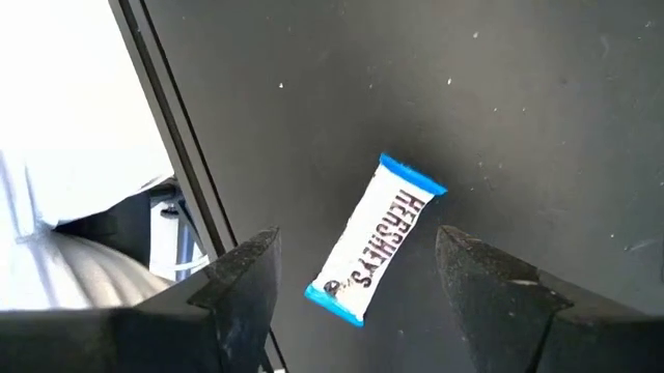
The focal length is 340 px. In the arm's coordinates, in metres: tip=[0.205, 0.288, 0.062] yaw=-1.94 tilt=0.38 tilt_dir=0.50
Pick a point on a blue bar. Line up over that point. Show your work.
Blue bar: pixel (376, 238)
Going straight down, the gripper lands at: (384, 213)
Error right in the image ≈ -0.004 m
Error up in the image ≈ -0.011 m
Image right, in the arm's axes = (cos(yaw), sin(yaw)) = (cos(-1.94), sin(-1.94)) = (-0.361, -0.933)
Image up, in the arm's axes = (-sin(yaw), cos(yaw)) = (0.933, -0.361)
Move = error right * image right + error up * image up = -0.004 * (-0.361, -0.933) + (-0.011) * (0.933, -0.361) = (-0.009, 0.008) m
Target = tip + move = (0.205, 0.288) + (-0.009, 0.008) = (0.196, 0.296) m
Length of the move = sqrt((-0.009)^2 + 0.008^2) = 0.012 m
Lined up already (within 0.02 m)? 0.012 < 0.02, so yes
